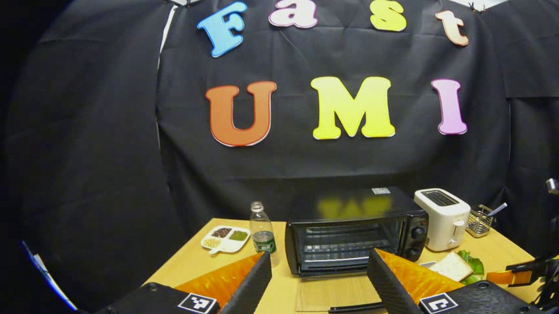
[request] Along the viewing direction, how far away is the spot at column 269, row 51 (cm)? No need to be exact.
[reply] 80 cm
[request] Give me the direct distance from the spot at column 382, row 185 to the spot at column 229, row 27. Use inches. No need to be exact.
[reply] 42 in
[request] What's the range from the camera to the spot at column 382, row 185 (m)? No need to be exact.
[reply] 0.78 m
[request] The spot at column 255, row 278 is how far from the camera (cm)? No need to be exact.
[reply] 11 cm
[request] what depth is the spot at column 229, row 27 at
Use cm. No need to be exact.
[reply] 81 cm
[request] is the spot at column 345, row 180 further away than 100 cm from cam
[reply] no
